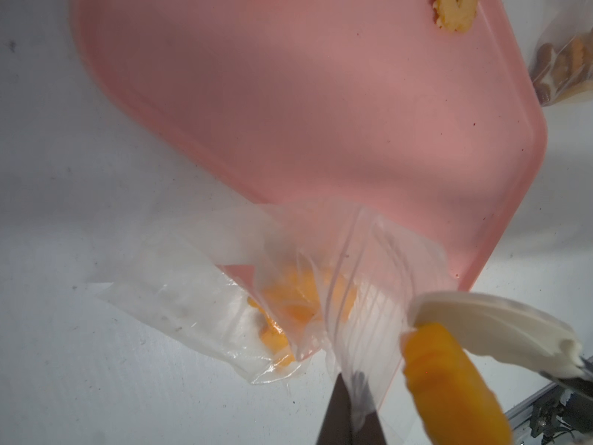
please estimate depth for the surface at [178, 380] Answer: Looks like 16.9 cm.
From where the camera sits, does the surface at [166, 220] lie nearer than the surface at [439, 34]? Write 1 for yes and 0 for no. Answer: 1
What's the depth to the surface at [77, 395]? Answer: 15.4 cm, roughly.
